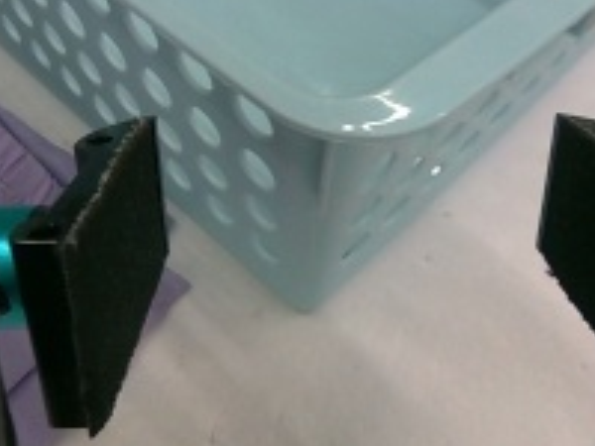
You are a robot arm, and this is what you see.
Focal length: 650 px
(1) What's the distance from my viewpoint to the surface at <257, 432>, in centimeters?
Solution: 14.9 cm
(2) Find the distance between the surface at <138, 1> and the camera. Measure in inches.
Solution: 4.1 in
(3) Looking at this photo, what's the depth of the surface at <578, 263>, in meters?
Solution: 0.101 m
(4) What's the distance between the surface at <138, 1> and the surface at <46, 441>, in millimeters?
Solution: 98 mm
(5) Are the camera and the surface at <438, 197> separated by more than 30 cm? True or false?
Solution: false
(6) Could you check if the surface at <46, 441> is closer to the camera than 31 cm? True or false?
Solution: true
